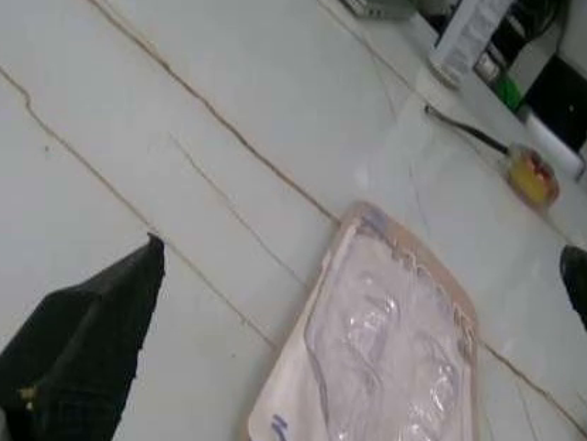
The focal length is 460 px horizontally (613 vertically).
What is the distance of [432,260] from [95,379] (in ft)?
0.892

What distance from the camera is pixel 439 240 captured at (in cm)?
34.8

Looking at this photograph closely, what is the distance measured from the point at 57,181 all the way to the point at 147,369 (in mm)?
79

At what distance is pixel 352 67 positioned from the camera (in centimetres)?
46.0

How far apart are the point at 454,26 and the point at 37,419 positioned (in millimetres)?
598

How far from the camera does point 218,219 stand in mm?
240

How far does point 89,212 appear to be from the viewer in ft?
0.664

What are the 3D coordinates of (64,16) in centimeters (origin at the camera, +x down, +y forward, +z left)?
(-8.9, 27.4, 13.2)

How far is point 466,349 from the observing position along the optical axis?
282 millimetres

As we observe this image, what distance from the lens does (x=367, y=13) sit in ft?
1.883

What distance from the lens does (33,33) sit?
0.252m

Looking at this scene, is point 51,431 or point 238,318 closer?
point 51,431

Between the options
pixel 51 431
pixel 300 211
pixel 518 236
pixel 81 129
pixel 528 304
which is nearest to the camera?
pixel 51 431

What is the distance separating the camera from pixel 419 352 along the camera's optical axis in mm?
259

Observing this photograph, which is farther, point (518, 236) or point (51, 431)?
point (518, 236)

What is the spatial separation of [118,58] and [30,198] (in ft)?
0.349

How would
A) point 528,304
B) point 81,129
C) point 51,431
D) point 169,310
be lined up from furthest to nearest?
1. point 528,304
2. point 81,129
3. point 169,310
4. point 51,431

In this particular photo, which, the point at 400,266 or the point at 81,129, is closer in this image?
the point at 81,129

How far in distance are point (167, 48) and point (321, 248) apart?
5.67 inches

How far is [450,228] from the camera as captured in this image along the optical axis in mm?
370

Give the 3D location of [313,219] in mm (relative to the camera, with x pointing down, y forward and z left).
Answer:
(0, 281, -13)

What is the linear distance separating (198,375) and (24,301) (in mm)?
65

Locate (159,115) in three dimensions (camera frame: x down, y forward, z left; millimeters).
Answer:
(-45, 265, 75)
